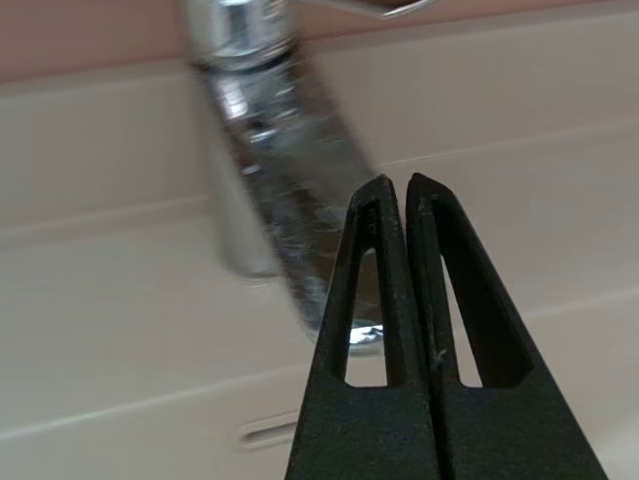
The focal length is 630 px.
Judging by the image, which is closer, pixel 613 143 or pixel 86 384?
pixel 86 384

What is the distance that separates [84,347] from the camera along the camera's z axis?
310 mm

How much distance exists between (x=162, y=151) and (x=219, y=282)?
77 millimetres

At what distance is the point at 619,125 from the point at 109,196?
31.3 centimetres

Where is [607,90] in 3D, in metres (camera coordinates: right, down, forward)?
(0.173, -0.090, 0.367)

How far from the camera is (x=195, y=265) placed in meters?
0.343

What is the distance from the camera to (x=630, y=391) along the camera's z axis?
1.150ft

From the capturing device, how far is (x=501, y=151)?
385 mm

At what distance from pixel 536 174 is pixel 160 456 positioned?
0.261 metres

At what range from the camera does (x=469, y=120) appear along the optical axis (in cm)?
36.7

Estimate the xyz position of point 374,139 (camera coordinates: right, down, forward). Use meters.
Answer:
(0.031, -0.058, 0.362)

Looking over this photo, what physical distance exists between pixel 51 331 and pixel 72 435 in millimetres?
56

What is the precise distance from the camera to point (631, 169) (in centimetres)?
36.7

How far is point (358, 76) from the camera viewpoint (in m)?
0.331

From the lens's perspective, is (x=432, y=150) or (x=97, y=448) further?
(x=432, y=150)

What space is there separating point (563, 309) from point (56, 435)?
25.1 cm

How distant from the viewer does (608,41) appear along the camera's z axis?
344 millimetres

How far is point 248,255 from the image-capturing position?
1.073ft

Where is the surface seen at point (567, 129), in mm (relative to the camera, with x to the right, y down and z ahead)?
(155, -69, 385)

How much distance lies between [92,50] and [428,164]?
0.199 m

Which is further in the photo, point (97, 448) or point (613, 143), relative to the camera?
point (613, 143)
